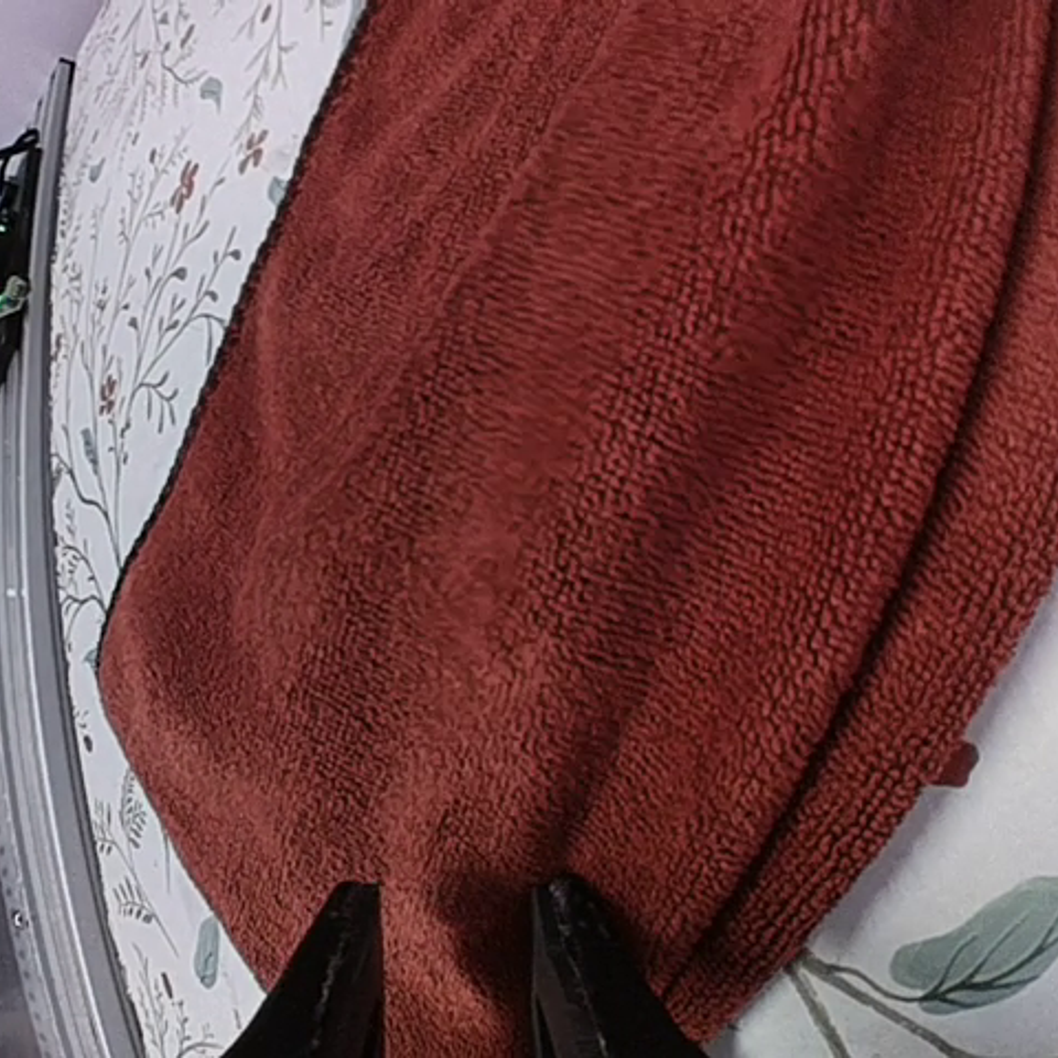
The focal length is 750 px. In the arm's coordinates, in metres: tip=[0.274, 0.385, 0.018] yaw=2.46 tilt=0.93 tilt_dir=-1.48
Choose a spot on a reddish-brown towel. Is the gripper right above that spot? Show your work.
Reddish-brown towel: pixel (666, 395)
Where the gripper would land: (465, 904)
Offset right in the image ~ 0.034 m
Offset up in the image ~ 0.063 m
Image right, in the arm's axes = (cos(yaw), sin(yaw)) = (cos(2.46), sin(2.46)) = (-0.777, 0.630)
Image up, in the arm's axes = (-sin(yaw), cos(yaw)) = (-0.630, -0.777)
Move = offset right * image right + offset up * image up = 0.034 * (-0.777, 0.630) + 0.063 * (-0.630, -0.777) = (-0.066, -0.028) m
Target = tip + move = (0.274, 0.385) + (-0.066, -0.028) = (0.208, 0.357) m
Length of the move = sqrt((-0.066)**2 + (-0.028)**2) = 0.072 m
Lined up (within 0.02 m)? 0.072 >= 0.02, so no
